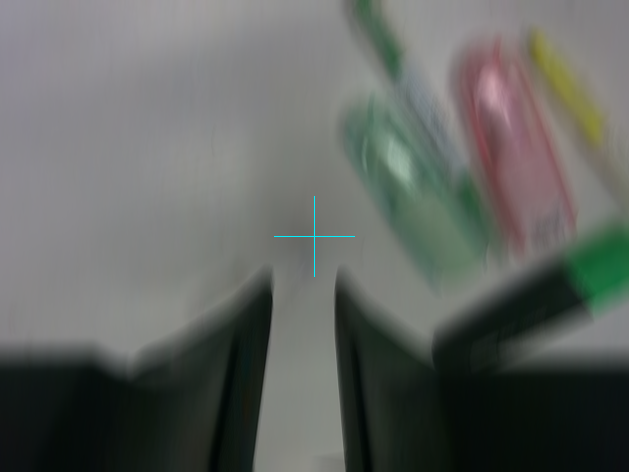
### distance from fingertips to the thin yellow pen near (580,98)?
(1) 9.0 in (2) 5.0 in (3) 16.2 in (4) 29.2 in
(2)

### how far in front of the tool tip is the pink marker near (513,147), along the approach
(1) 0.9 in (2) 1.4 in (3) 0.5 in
(2)

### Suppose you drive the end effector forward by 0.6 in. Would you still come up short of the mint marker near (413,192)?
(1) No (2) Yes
(2)

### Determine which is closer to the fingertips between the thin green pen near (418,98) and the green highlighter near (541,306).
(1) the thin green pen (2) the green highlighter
(1)

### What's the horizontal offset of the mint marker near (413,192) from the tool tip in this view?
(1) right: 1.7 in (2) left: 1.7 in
(1)

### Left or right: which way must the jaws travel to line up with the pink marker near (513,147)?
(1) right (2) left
(1)

